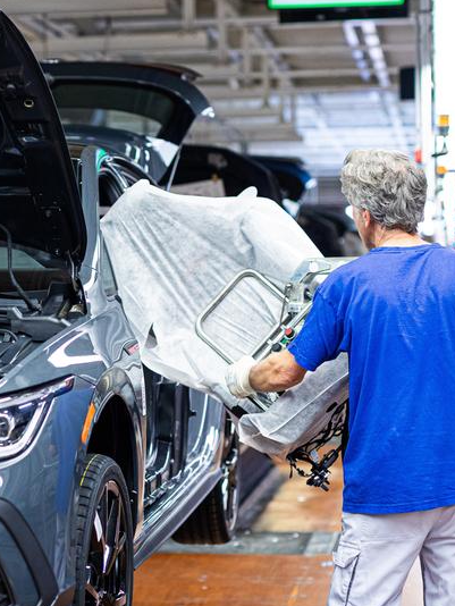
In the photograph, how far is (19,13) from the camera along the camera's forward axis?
10.9m

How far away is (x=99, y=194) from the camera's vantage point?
4350 mm

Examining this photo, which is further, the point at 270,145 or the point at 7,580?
the point at 270,145

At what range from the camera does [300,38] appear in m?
17.7

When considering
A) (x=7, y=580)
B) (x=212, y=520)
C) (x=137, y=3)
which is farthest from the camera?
(x=137, y=3)

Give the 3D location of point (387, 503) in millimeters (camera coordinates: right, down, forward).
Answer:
(388, 486, 2793)

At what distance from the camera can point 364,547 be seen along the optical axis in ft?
9.31

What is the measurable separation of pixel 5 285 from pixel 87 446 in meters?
0.92

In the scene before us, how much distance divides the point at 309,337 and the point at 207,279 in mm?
794

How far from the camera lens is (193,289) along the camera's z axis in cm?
362

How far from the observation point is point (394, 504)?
9.14 ft

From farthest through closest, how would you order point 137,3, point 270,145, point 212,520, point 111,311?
point 270,145, point 137,3, point 212,520, point 111,311

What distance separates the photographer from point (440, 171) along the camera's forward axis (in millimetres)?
9791

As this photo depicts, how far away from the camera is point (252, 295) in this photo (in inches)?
136

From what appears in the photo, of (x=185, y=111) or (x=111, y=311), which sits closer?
(x=111, y=311)

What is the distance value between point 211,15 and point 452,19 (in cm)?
1053

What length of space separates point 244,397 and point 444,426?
0.62 meters

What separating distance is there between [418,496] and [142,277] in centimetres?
132

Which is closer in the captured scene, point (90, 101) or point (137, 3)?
point (90, 101)

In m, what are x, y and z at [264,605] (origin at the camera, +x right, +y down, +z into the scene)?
(0.16, 1.27, 4.83)

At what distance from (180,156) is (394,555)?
562cm

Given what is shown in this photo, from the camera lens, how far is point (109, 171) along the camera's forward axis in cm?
431

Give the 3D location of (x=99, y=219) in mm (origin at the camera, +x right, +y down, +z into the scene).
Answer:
(-452, -294, 4024)
